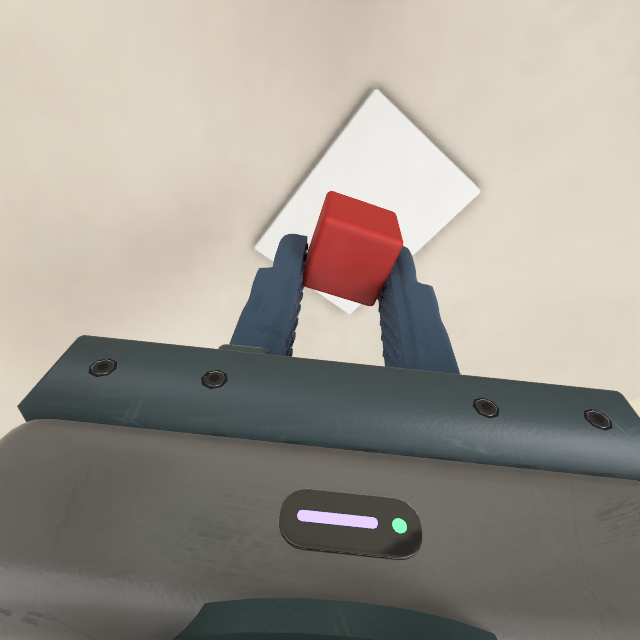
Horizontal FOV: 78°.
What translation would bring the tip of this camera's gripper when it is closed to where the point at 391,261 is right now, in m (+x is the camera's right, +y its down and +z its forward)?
(0.014, 0.005, -0.031)

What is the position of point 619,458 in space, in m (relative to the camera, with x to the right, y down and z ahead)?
(0.050, 0.023, 0.066)

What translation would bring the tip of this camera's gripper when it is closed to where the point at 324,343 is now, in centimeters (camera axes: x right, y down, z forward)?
(-0.5, 4.7, 20.9)

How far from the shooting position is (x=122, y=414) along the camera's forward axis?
64 mm

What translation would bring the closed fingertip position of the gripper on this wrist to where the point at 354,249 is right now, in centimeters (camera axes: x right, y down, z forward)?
(0.2, 0.1, -3.2)

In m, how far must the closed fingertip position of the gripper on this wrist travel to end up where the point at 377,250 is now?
0.03

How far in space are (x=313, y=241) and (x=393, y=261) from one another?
29 mm

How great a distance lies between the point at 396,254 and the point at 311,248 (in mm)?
30

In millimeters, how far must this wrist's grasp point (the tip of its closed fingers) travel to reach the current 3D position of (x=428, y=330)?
62

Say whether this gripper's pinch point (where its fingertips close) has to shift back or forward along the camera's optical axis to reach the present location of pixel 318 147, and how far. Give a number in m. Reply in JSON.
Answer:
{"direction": "forward", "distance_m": 0.105}

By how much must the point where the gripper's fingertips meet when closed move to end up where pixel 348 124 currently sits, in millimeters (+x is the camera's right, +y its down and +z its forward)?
(9, -101, 88)

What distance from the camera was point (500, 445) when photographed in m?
0.07

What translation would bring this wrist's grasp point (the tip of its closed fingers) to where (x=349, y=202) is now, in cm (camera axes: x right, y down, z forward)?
(0.1, -1.8, -2.2)

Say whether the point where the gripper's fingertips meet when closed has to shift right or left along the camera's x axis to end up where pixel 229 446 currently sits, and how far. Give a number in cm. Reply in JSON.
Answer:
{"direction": "left", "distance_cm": 2.4}

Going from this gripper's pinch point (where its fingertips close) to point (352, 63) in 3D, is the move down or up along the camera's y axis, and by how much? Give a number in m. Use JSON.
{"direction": "up", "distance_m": 0.131}

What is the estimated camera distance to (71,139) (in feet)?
0.90

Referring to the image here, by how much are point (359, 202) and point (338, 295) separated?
1.39 inches

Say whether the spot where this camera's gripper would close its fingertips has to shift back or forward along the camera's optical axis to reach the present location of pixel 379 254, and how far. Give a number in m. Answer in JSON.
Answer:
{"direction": "back", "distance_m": 0.032}

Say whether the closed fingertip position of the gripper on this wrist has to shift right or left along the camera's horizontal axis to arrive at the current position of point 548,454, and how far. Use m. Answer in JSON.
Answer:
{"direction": "right", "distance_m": 0.028}

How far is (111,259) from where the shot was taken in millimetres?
329
